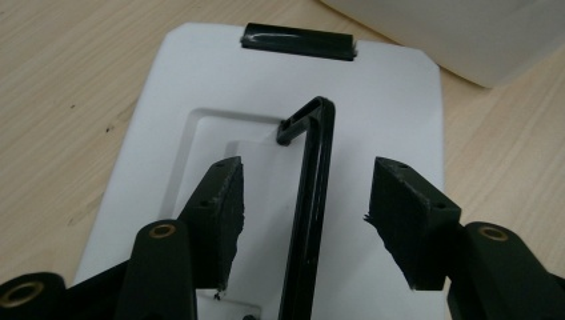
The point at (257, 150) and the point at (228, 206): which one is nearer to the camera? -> point at (228, 206)
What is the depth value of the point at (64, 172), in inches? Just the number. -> 7.3
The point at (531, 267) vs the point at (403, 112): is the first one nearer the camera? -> Yep.
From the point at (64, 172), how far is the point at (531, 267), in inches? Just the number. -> 9.1
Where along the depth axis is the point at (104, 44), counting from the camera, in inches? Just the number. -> 8.5
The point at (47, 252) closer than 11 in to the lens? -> Yep.
